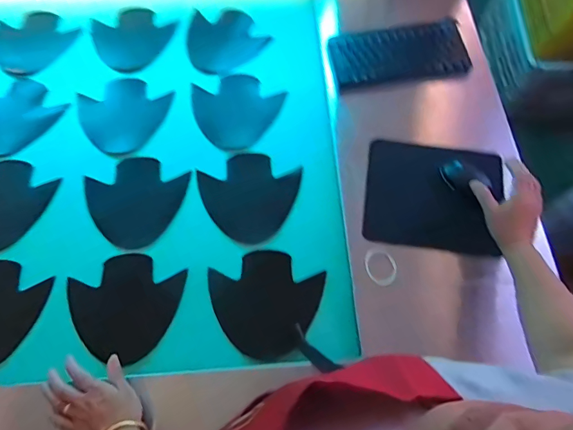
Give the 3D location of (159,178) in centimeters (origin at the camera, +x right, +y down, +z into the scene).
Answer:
(-24.9, -7.1, 78.6)

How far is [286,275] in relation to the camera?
27.92 inches

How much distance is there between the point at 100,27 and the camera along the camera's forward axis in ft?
3.074

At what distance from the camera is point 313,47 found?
868 millimetres

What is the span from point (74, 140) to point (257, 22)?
1.587 feet

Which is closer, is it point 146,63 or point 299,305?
point 299,305

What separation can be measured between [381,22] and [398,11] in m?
0.055

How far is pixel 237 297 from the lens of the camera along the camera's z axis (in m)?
0.696

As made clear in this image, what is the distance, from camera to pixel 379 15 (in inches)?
45.64

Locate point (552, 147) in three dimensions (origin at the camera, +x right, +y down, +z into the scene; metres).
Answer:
(1.190, -0.304, 1.793)

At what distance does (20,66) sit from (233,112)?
1.635 ft

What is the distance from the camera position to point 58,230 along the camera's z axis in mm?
744

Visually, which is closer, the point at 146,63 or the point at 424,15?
the point at 146,63

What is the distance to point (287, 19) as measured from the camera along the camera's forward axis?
923 mm

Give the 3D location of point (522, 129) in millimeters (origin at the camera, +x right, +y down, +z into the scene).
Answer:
(1088, -393, 1849)

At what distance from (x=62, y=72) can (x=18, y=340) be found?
57.6 cm

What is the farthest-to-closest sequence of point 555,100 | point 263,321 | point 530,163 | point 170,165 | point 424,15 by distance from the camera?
point 530,163
point 555,100
point 424,15
point 170,165
point 263,321

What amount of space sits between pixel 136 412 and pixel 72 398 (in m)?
0.091

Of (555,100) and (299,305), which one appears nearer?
(299,305)

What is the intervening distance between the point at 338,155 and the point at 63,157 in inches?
21.56

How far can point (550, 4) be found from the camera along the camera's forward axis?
1.475 metres

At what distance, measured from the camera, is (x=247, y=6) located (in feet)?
3.126

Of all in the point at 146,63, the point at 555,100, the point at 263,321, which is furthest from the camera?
the point at 555,100
